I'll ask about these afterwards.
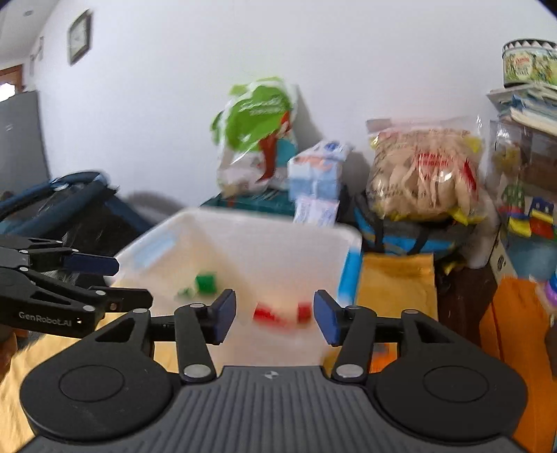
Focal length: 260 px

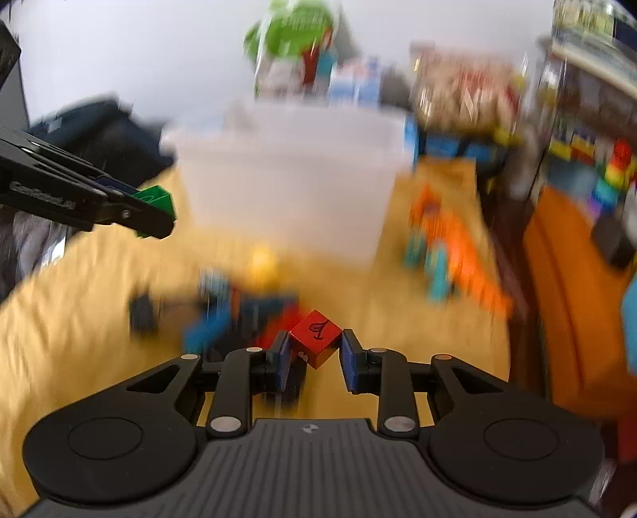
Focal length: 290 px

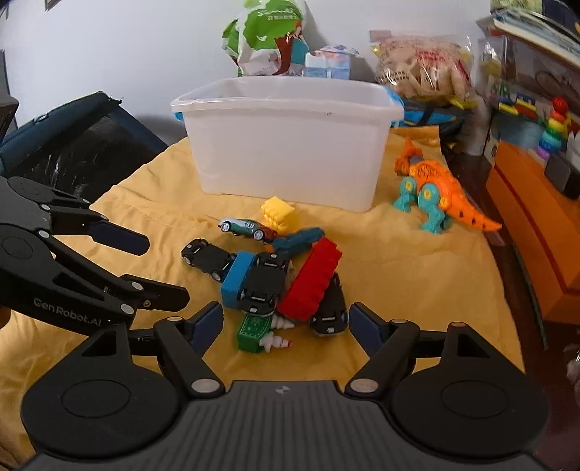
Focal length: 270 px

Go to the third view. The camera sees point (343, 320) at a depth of 190mm.
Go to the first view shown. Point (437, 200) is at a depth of 366mm.
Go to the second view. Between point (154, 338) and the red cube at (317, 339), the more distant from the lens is point (154, 338).
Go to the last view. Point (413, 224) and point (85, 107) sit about 722mm from each other.
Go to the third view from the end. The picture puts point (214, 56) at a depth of 605mm.
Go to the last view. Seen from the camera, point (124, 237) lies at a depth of 177mm.
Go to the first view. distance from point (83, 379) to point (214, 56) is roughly 790mm
